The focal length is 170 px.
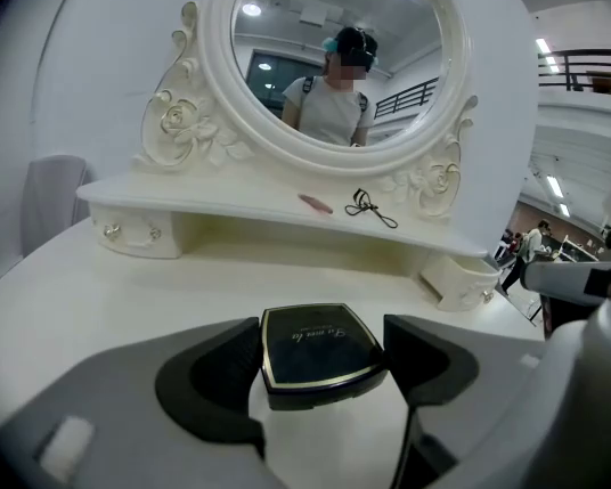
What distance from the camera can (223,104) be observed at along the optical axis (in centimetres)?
20.6

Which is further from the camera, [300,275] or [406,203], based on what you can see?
[406,203]

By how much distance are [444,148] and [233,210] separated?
407 millimetres

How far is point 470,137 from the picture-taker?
27.7 cm

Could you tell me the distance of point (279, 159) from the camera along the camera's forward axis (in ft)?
0.850

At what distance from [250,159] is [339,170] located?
0.490 ft

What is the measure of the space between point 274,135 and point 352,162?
13.6 cm

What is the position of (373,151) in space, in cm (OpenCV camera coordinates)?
(11.5, -16.2, 25.8)

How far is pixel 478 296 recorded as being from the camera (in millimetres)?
201

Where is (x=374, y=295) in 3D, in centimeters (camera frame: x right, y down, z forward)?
(9.9, 7.6, 23.3)

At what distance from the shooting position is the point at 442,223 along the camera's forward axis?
35.0 cm

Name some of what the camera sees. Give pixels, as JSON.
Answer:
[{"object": "black compact", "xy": [315, 349]}]

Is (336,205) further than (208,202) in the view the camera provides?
Yes

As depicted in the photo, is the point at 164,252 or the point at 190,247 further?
the point at 190,247

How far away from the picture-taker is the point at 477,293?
0.643 feet

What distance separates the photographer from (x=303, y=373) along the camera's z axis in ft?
0.256

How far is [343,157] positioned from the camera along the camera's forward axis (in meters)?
0.261

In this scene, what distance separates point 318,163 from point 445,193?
0.306 m
